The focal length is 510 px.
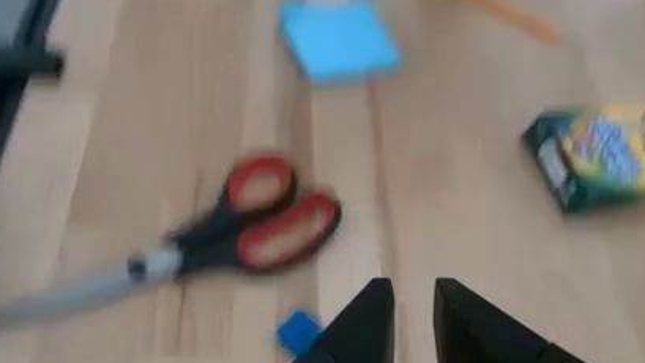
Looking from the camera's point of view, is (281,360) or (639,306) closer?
(281,360)

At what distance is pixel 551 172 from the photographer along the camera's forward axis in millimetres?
336

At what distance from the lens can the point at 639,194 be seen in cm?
32.0

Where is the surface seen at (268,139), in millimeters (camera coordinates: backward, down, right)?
(-341, -27, -34)

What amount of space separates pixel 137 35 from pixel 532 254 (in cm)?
31.2

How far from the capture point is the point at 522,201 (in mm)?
332

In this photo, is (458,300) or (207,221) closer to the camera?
(458,300)

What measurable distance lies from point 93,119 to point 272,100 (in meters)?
0.114

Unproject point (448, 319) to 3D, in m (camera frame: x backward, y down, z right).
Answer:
(-0.088, 0.024, 0.022)

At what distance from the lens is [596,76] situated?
0.415 m

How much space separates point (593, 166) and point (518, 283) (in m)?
0.096

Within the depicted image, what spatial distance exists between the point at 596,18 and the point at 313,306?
0.386m

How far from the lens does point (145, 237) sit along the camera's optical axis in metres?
0.293

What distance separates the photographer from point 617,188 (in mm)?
313

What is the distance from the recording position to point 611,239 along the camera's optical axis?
321mm

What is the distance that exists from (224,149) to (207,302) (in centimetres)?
10.3

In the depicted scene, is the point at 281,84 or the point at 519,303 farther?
the point at 281,84

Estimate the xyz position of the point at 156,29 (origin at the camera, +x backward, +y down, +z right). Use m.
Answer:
(-0.391, -0.111, -0.120)

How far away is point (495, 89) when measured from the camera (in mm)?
392

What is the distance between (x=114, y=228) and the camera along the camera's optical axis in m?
0.294

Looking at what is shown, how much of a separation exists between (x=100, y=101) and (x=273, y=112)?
4.39 inches

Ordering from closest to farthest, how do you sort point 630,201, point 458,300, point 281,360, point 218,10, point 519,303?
1. point 458,300
2. point 281,360
3. point 519,303
4. point 630,201
5. point 218,10

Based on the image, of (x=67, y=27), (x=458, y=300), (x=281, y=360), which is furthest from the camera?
(x=67, y=27)
